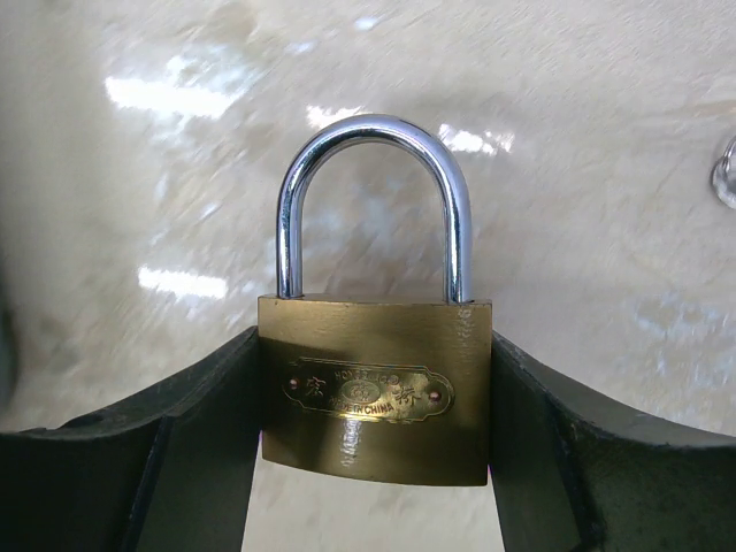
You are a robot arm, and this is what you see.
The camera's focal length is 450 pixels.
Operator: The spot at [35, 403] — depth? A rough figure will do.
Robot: 193 mm
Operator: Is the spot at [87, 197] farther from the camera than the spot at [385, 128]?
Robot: yep
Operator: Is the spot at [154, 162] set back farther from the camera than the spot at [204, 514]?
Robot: yep
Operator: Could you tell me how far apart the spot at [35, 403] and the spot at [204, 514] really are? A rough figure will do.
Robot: 156 mm
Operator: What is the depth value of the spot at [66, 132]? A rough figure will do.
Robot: 160 mm
